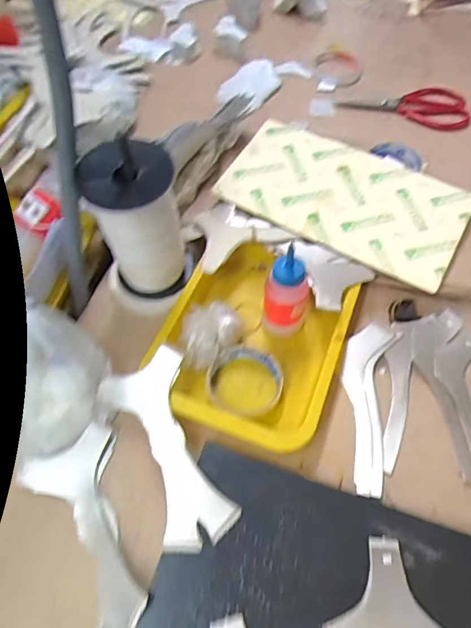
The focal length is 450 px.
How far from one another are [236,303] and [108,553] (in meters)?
0.307

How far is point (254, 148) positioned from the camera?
64.8 centimetres

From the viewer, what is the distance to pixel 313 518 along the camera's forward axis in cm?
41.7

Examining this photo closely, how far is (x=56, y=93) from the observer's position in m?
0.424

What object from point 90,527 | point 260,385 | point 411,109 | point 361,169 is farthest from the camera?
point 411,109

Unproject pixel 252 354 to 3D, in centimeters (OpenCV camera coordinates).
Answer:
(1.9, 4.7, 52.0)

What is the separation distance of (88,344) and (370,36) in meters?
0.816

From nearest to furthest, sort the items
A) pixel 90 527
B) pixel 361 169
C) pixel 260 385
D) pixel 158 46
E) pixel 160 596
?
pixel 160 596 < pixel 90 527 < pixel 260 385 < pixel 361 169 < pixel 158 46

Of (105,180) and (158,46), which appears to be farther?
(158,46)

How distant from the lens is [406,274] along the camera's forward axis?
54.6cm

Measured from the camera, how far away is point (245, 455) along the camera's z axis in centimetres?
45.3

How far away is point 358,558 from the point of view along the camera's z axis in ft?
1.303

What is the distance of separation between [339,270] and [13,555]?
45.2 cm

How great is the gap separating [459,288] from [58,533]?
518 mm

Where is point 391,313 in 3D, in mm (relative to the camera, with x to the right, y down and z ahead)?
(194, -1, 561)

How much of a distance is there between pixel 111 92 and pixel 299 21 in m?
0.469

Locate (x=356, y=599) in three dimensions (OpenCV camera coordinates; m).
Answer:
(0.102, 0.242, 0.381)

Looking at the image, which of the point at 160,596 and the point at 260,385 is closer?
the point at 160,596

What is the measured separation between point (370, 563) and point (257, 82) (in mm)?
742

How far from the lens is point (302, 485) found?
43.6 cm

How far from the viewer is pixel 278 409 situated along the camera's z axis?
488 mm

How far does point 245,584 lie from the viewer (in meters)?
0.392

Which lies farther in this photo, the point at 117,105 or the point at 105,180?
the point at 117,105
